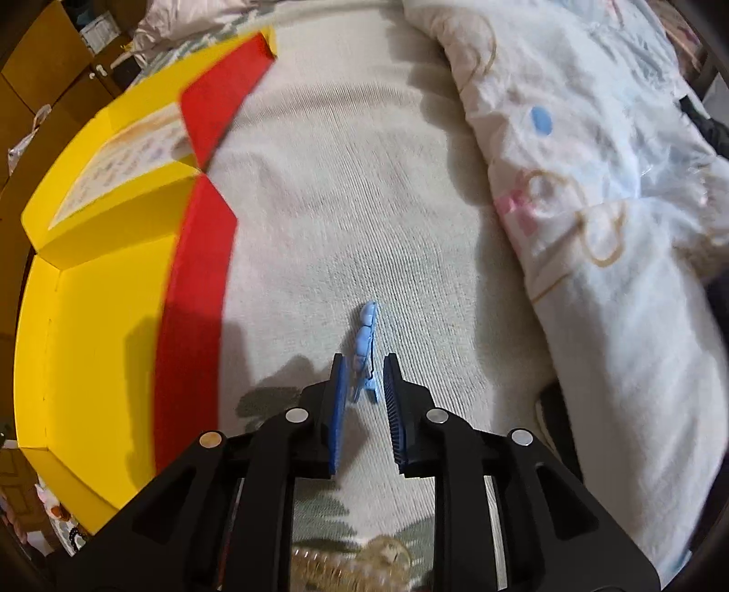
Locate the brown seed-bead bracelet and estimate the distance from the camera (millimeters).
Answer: There isn't a brown seed-bead bracelet in this view.
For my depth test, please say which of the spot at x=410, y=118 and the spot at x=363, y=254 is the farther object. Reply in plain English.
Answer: That's the spot at x=410, y=118.
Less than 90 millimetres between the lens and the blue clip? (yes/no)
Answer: No.
